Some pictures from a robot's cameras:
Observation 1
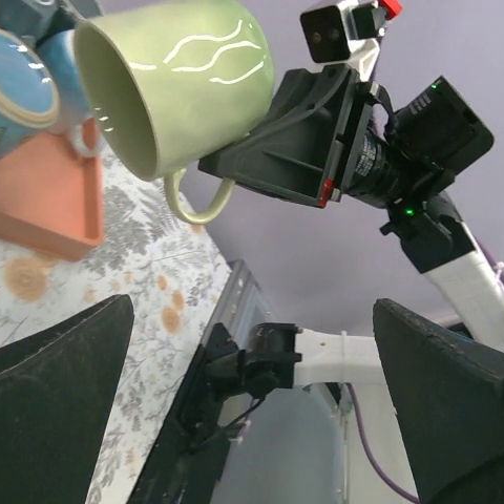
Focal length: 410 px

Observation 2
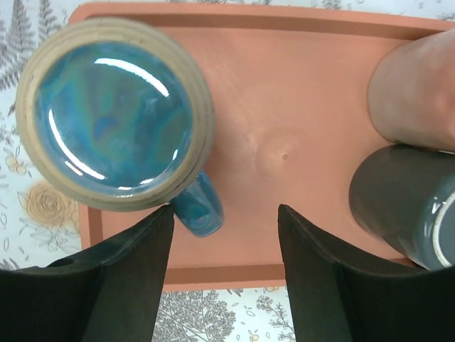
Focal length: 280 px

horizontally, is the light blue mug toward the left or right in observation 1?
left
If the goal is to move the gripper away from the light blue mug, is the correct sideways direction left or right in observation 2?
right
